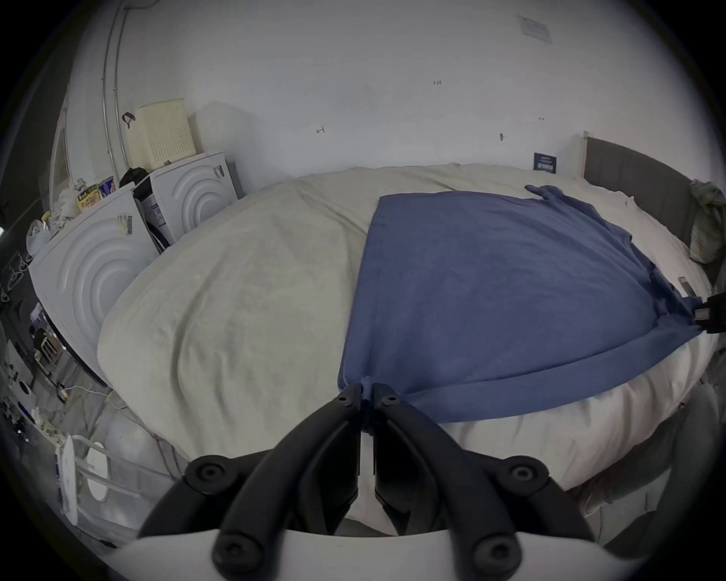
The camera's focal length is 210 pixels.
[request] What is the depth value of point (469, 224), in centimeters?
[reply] 31.3cm
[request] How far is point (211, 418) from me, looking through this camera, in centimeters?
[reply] 14.0cm
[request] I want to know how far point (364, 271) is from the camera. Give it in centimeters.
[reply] 25.6cm
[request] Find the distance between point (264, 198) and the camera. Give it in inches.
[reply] 29.8in
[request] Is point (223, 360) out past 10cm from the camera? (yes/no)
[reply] Yes
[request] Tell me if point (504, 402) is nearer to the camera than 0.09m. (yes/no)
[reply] No
